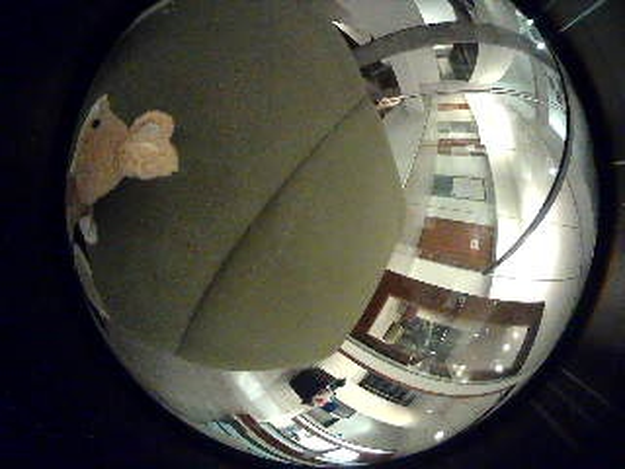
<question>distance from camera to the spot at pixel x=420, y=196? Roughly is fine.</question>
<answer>Its depth is about 235 cm.</answer>
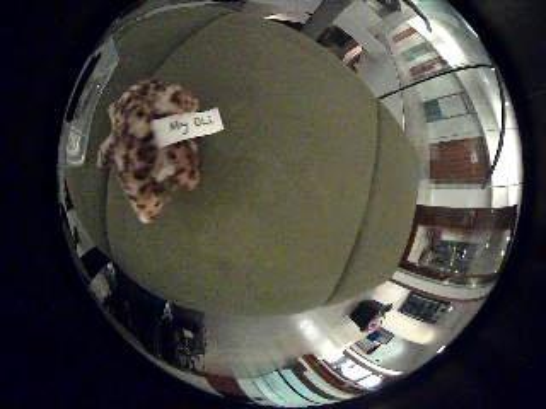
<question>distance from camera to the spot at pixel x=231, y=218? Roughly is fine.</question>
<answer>Its depth is about 17 cm.</answer>
